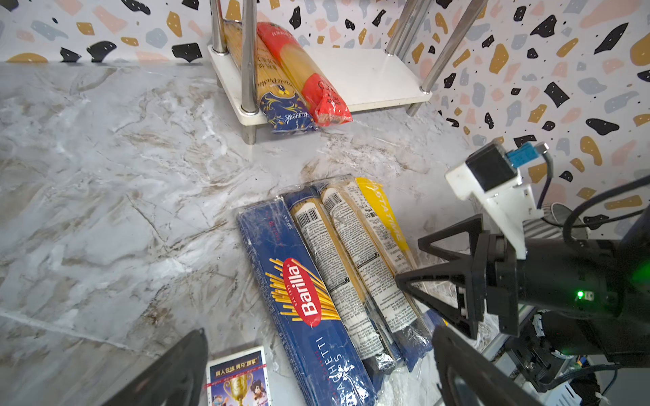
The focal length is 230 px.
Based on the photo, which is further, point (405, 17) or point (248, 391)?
point (405, 17)

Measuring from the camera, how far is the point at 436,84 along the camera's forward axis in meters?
0.739

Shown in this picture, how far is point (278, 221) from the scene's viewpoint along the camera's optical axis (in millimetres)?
319

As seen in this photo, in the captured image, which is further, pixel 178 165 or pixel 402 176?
pixel 402 176

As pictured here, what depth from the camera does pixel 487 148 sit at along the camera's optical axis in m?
0.186

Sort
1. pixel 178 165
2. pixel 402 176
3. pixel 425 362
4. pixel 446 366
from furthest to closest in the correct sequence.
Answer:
pixel 402 176 → pixel 178 165 → pixel 425 362 → pixel 446 366

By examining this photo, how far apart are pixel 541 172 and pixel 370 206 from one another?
538 mm

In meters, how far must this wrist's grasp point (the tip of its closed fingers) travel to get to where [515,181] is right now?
0.192

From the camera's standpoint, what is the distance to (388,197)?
0.456 m

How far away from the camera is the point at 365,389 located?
0.249 meters

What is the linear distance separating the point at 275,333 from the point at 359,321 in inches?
4.14

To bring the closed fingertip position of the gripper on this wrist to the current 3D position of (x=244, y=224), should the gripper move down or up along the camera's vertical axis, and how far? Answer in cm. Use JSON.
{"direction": "up", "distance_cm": 3.8}

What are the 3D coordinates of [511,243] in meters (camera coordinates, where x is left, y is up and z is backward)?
(-0.164, -0.023, -0.196)

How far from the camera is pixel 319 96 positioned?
37.6 cm

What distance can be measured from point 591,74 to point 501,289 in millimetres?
619

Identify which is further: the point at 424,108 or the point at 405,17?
the point at 424,108

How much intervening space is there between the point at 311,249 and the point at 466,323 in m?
0.201

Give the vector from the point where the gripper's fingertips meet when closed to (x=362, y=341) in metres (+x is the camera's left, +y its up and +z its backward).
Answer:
(-0.051, -0.094, -0.184)

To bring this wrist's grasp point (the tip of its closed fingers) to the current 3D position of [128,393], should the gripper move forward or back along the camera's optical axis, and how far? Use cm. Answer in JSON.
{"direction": "back", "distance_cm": 3.2}

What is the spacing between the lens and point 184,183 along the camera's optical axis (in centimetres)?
35.3

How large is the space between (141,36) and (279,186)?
408 millimetres

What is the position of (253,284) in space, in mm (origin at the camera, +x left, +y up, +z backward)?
(90, -88, -307)

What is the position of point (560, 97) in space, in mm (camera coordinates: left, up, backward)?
(-552, 255, -527)

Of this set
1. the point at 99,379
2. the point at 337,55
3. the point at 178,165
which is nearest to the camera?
the point at 99,379

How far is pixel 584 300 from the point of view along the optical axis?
0.172 m

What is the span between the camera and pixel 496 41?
23.30 inches
